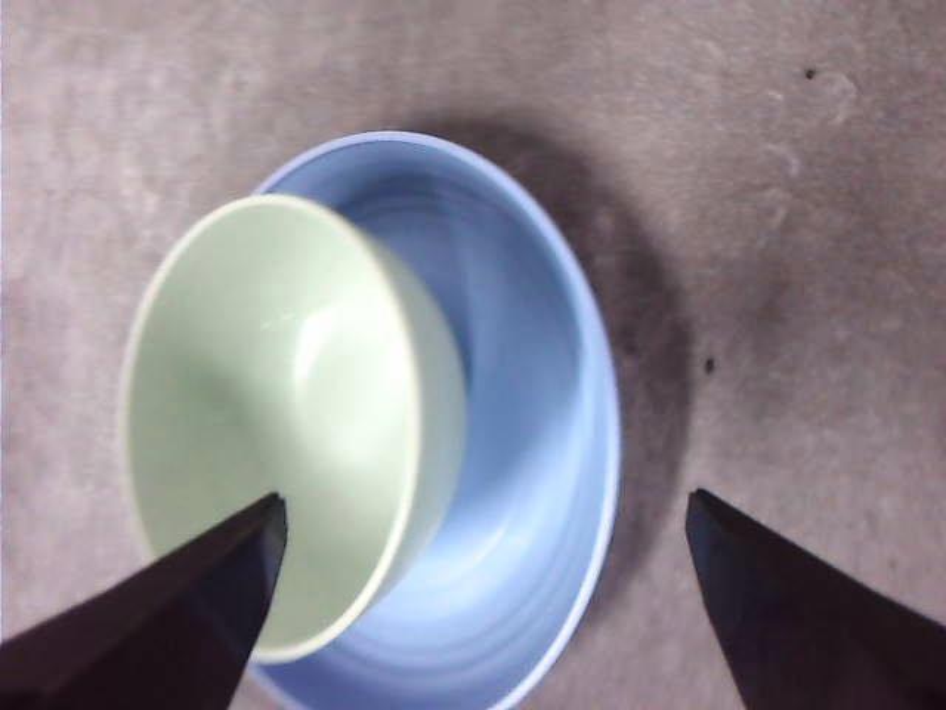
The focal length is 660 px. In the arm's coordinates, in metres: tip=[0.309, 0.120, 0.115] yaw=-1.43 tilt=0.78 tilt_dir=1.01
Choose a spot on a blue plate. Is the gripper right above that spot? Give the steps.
Blue plate: pixel (491, 602)
Where the gripper would land: (665, 482)
Offset right in the picture ≈ -0.056 m
Offset up in the picture ≈ -0.041 m
Picture right, in the arm's axes = (cos(yaw), sin(yaw)) = (cos(-1.43), sin(-1.43)) = (0.140, -0.990)
Picture up, in the arm's axes = (-sin(yaw), cos(yaw)) = (0.990, 0.140)
Move = offset right × picture right + offset up × picture up = -0.056 × (0.140, -0.990) + (-0.041) × (0.990, 0.140) = (-0.048, 0.050) m
New position = tip + move = (0.309, 0.120) + (-0.048, 0.050) = (0.261, 0.170) m
Distance to move = √((-0.048)² + 0.050²) = 0.069 m
Lined up (within 0.02 m)? 0.069 ≥ 0.02, so no
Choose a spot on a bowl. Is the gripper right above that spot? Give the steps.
Bowl: pixel (293, 369)
Where the gripper would land: (665, 482)
Offset right in the picture ≈ -0.144 m
Offset up in the picture ≈ 0.036 m
Picture right, in the arm's axes = (cos(yaw), sin(yaw)) = (cos(-1.43), sin(-1.43)) = (0.140, -0.990)
Picture up, in the arm's axes = (-sin(yaw), cos(yaw)) = (0.990, 0.140)
Move = offset right × picture right + offset up × picture up = -0.144 × (0.140, -0.990) + 0.036 × (0.990, 0.140) = (0.015, 0.148) m
New position = tip + move = (0.309, 0.120) + (0.015, 0.148) = (0.324, 0.268) m
Distance to move = √(0.015² + 0.148²) = 0.149 m
Lined up (within 0.02 m)? 0.149 ≥ 0.02, so no
